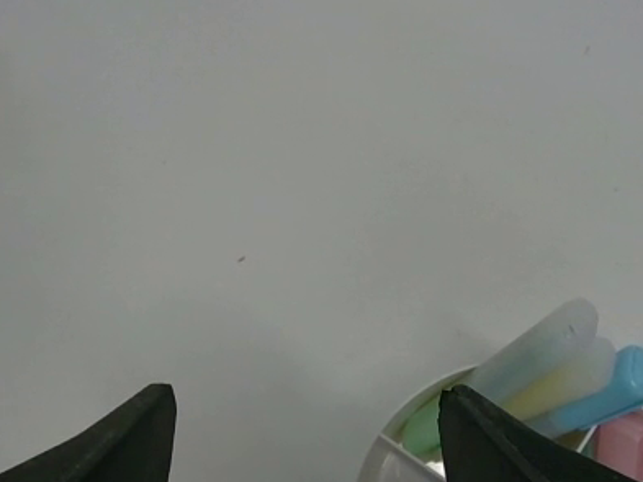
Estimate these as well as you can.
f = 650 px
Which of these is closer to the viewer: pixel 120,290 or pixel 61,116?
pixel 120,290

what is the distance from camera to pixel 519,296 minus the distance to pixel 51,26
-6.5 inches

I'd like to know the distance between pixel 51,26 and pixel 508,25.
14.3 inches

